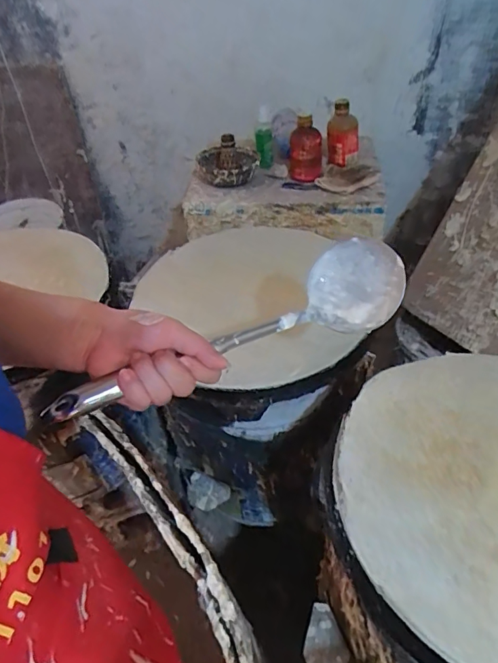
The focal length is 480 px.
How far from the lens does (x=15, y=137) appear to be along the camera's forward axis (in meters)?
1.610

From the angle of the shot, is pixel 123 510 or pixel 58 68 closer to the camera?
pixel 123 510

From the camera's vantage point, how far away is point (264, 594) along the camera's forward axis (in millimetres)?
1231

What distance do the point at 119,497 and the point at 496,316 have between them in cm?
103.8

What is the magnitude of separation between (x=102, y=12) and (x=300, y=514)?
1453mm

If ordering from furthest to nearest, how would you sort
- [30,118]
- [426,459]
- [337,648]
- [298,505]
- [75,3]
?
[30,118] → [75,3] → [298,505] → [337,648] → [426,459]

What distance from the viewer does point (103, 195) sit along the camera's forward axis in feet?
5.722

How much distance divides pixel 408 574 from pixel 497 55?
1.376m

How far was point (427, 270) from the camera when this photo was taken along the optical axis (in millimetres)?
1289

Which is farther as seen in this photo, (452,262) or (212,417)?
(452,262)

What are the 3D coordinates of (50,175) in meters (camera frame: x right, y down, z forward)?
(-0.704, -0.552, 1.688)

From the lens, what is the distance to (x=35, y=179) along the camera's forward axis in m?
1.692

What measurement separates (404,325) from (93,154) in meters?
1.191

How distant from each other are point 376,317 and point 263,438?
1.101ft

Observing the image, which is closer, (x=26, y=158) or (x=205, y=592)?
(x=205, y=592)

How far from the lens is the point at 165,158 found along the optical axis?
1.620 m

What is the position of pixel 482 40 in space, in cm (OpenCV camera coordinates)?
(60.6, -75.6, 123.3)

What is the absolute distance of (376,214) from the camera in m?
0.975

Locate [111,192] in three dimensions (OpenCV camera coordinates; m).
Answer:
(-0.500, -0.508, 1.732)

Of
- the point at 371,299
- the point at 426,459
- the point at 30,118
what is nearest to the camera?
the point at 371,299

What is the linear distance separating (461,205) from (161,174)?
0.986 metres

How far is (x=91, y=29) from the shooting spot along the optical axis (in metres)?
1.406

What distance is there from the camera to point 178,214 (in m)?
1.725
